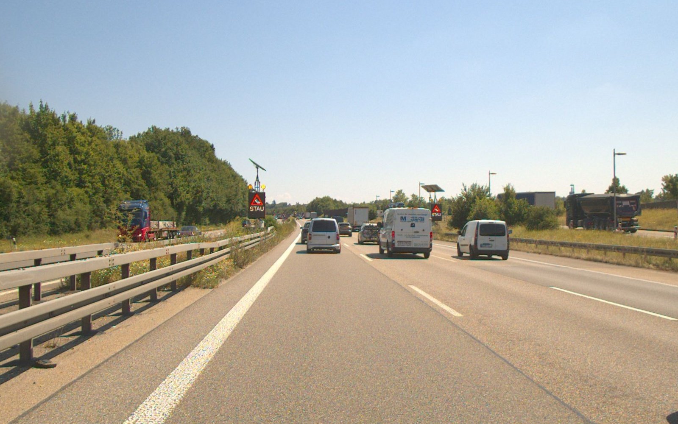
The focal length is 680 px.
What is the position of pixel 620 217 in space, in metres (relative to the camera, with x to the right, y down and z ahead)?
(24.43, 0.44, 59.81)

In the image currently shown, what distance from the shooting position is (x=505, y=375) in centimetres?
702

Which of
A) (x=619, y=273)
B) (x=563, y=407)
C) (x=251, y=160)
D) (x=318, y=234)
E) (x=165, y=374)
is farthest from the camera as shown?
(x=251, y=160)

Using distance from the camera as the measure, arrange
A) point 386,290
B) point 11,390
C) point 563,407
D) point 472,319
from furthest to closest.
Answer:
point 386,290
point 472,319
point 11,390
point 563,407

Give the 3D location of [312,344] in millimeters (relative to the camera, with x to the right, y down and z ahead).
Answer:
(-339, 1599, 8632)

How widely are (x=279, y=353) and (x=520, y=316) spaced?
17.4 ft

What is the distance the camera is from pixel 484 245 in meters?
30.9

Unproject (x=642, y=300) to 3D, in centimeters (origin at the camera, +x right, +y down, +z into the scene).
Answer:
(639, 178, 1446)

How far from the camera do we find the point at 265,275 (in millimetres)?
20186

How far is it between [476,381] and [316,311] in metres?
5.44

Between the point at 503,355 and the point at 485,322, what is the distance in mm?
2734

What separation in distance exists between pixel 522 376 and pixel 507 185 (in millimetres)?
68419

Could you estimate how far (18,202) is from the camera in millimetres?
61226

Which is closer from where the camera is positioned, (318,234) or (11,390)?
(11,390)

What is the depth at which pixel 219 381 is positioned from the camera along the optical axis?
6.64 m

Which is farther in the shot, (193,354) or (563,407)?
(193,354)

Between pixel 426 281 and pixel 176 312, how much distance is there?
28.1 feet

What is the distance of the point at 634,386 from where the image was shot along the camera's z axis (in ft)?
21.8

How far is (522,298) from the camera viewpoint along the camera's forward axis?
1461 centimetres

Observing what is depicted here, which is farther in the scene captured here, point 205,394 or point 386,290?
point 386,290

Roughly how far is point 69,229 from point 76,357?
7322cm

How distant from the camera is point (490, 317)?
449 inches

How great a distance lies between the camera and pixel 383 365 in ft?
24.5
